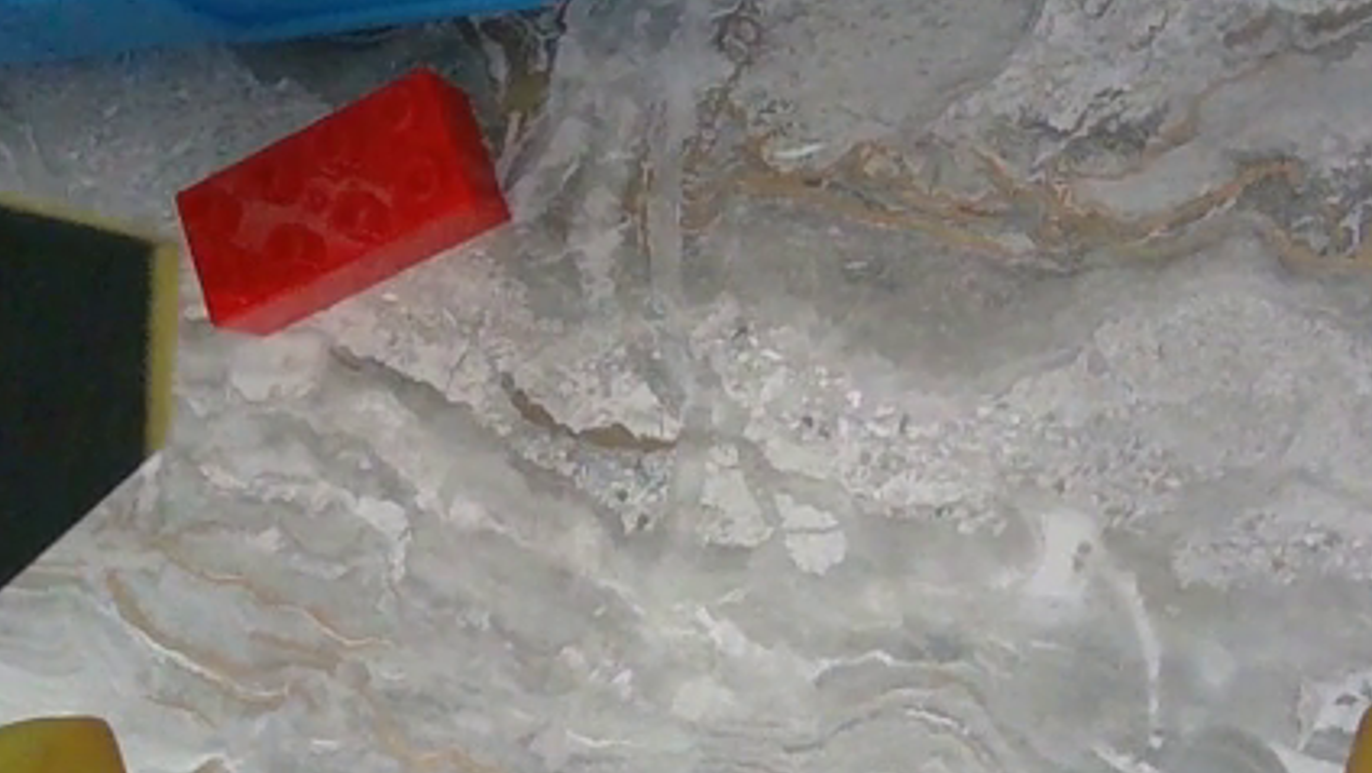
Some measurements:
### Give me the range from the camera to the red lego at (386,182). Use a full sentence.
The red lego at (386,182) has a depth from the camera of 25.8 cm.

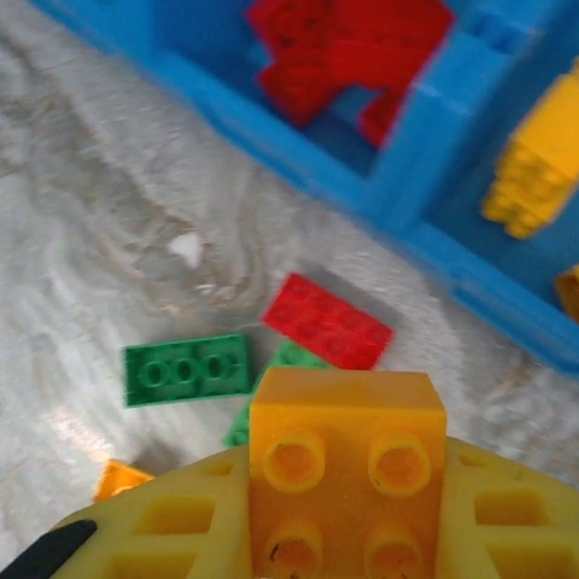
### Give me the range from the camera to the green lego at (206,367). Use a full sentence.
The green lego at (206,367) has a depth from the camera of 24.3 cm.

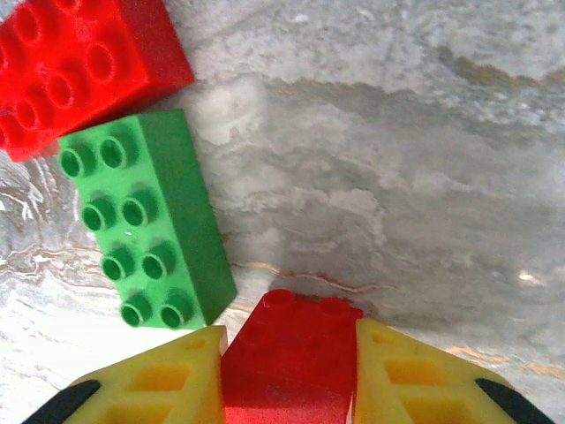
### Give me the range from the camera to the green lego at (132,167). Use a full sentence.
The green lego at (132,167) has a depth from the camera of 9.1 cm.

